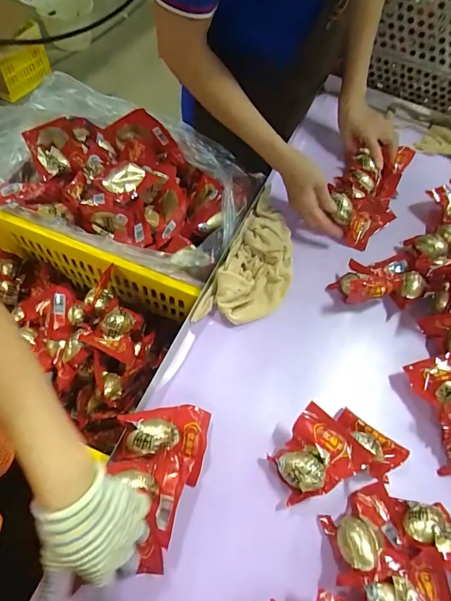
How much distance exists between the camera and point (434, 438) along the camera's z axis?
54.5 centimetres

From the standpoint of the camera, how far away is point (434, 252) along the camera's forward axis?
0.673 m

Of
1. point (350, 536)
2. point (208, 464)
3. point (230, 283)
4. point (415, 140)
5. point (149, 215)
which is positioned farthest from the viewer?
point (415, 140)

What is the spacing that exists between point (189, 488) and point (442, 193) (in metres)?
0.695

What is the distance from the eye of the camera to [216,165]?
699mm

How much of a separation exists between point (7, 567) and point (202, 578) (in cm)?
47.6

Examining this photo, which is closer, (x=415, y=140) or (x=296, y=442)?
(x=296, y=442)

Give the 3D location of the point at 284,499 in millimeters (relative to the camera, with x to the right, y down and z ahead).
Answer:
(75, 254, 487)

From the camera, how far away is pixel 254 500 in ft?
1.602

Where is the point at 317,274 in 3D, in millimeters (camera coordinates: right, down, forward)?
(160, -44, 663)

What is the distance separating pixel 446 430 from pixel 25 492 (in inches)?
29.91

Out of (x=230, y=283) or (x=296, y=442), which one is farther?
(x=230, y=283)

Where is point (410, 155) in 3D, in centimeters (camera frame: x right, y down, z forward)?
(40.0, -31.5, 82.8)

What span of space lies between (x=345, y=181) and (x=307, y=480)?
20.79 inches

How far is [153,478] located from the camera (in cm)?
46.4

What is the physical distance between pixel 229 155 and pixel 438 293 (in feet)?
1.477

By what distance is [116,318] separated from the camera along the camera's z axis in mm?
652

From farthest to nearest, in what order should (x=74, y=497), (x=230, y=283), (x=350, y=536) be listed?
(x=230, y=283) > (x=350, y=536) > (x=74, y=497)

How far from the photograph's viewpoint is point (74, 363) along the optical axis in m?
0.622

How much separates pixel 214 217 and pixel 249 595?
55.9 centimetres

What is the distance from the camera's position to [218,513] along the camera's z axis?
483 millimetres

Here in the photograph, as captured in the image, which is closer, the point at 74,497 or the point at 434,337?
the point at 74,497

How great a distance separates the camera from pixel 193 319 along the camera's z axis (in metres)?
0.588
